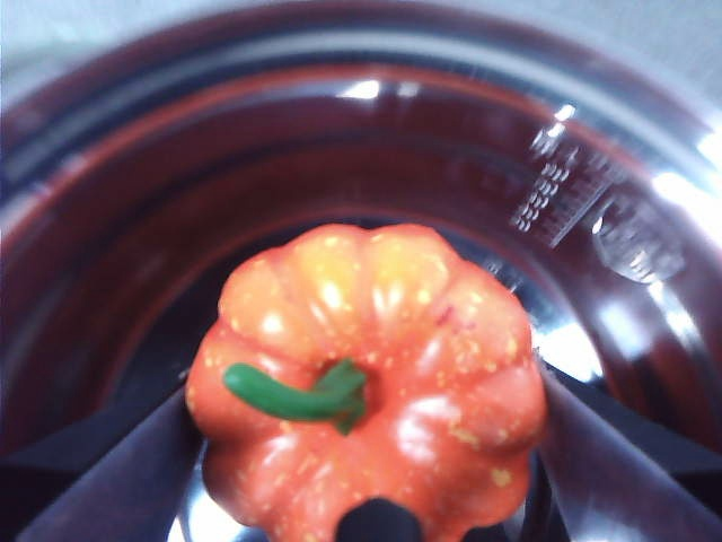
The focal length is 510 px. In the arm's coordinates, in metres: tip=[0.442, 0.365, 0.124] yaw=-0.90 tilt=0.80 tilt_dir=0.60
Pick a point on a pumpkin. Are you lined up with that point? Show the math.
Pumpkin: pixel (372, 374)
Where the gripper would land if lowered vertically: (369, 367)
Offset right in the picture: about -0.002 m
Offset up in the picture: about -0.009 m
Picture right, in the arm's axes = (cos(yaw), sin(yaw)) = (cos(-0.90), sin(-0.90)) = (0.622, -0.783)
Picture up, in the arm's axes = (-sin(yaw), cos(yaw)) = (0.783, 0.622)
Move = offset right * picture right + offset up * picture up = -0.002 * (0.622, -0.783) + (-0.009) * (0.783, 0.622) = (-0.008, -0.004) m
Target = tip + move = (0.442, 0.365) + (-0.008, -0.004) = (0.434, 0.361) m
Distance to move = sqrt((-0.008)^2 + (-0.004)^2) = 0.009 m
Lined up (within 0.02 m)? 0.009 < 0.02, so yes
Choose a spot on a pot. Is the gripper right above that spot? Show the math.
Pot: pixel (340, 125)
Where the gripper would land if lowered vertically: (369, 367)
Offset right in the picture: about -0.011 m
Offset up in the picture: about 0.081 m
Picture right, in the arm's axes = (cos(yaw), sin(yaw)) = (cos(-0.90), sin(-0.90)) = (0.622, -0.783)
Picture up, in the arm's axes = (-sin(yaw), cos(yaw)) = (0.783, 0.622)
Move = offset right * picture right + offset up * picture up = -0.011 * (0.622, -0.783) + 0.081 * (0.783, 0.622) = (0.057, 0.059) m
Target = tip + move = (0.442, 0.365) + (0.057, 0.059) = (0.499, 0.424) m
Distance to move = sqrt(0.057^2 + 0.059^2) = 0.082 m
Lined up (within 0.02 m)? 0.082 >= 0.02, so no
